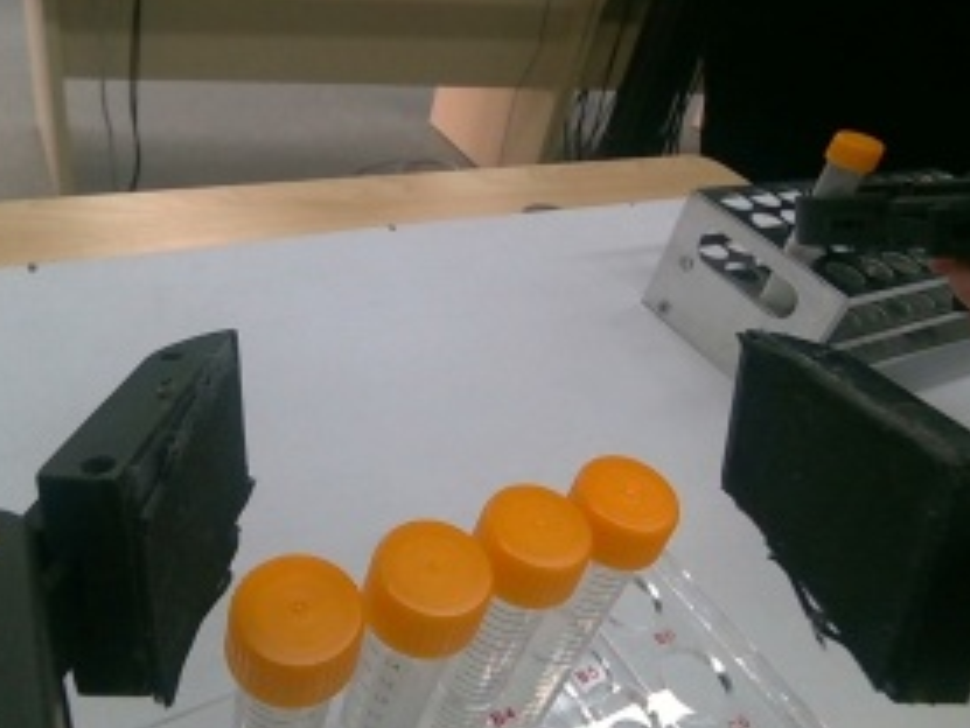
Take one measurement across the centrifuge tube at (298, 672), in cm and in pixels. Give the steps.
Real size ~ 1.8 cm
Opposite edges: (232, 672), (351, 672)
Size in pixels = 351 - 232 = 119 px
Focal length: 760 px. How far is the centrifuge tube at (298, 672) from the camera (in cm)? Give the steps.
Depth = focal length * real size / size in pixels = 760 * 1.8 / 119 = 11.5 cm
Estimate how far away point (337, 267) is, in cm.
41.6
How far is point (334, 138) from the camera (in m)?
2.20
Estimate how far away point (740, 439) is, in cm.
10.9
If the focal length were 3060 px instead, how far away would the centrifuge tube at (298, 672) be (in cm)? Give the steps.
Depth = focal length * real size / size in pixels = 3060 * 1.8 / 119 = 46.3 cm
